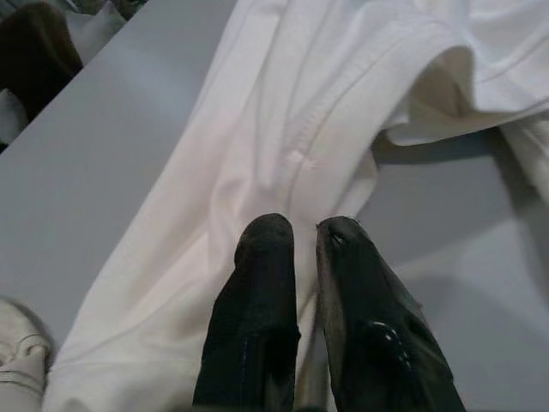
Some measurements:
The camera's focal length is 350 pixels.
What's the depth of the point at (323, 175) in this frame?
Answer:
106 millimetres
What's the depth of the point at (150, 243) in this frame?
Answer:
173 millimetres
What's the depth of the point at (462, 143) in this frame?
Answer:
129 millimetres
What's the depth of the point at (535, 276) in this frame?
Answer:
98 millimetres
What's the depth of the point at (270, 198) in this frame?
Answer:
117 millimetres
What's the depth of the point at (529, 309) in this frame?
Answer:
96 millimetres
